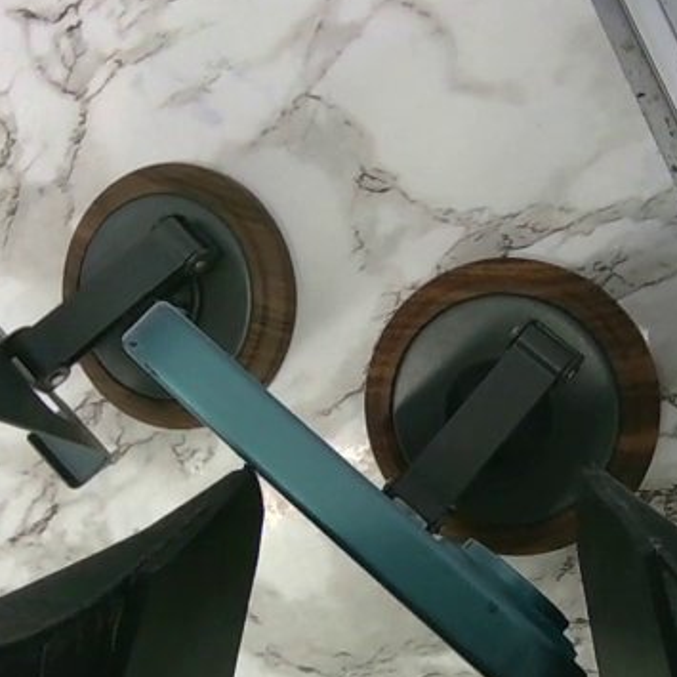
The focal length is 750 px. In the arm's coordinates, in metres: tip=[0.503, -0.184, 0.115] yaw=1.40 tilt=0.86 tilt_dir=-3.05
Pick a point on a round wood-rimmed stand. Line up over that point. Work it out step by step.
Round wood-rimmed stand: pixel (597, 420)
Where the gripper would land: (486, 448)
Gap right in the picture ≈ 0.027 m
Gap up in the picture ≈ 0.006 m
Picture right, in the arm's axes = (cos(yaw), sin(yaw)) = (cos(1.40), sin(1.40)) = (0.170, 0.985)
Picture up, in the arm's axes = (-sin(yaw), cos(yaw)) = (-0.985, 0.170)
Move = gap right · picture right + gap up · picture up = 0.027 · (0.170, 0.985) + 0.006 · (-0.985, 0.170) = (-0.001, 0.028) m
Target = tip + move = (0.503, -0.184) + (-0.001, 0.028) = (0.502, -0.156) m
Length of the move = √((-0.001)² + 0.028²) = 0.028 m
Lined up before the move (within 0.02 m)? 0.028 ≥ 0.02, so no
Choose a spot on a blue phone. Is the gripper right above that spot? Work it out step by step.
Blue phone: pixel (477, 603)
Where the gripper would land: (486, 448)
Gap right in the picture ≈ 0.028 m
Gap up in the picture ≈ 0.000 m
Picture right, in the arm's axes = (cos(yaw), sin(yaw)) = (cos(1.40), sin(1.40)) = (0.170, 0.985)
Picture up, in the arm's axes = (-sin(yaw), cos(yaw)) = (-0.985, 0.170)
Move = gap right · picture right + gap up · picture up = 0.028 · (0.170, 0.985) + 0.000 · (-0.985, 0.170) = (0.005, 0.028) m
Target = tip + move = (0.503, -0.184) + (0.005, 0.028) = (0.508, -0.156) m
Length of the move = √(0.005² + 0.028²) = 0.028 m
Lined up (within 0.02 m)? 0.028 ≥ 0.02, so no
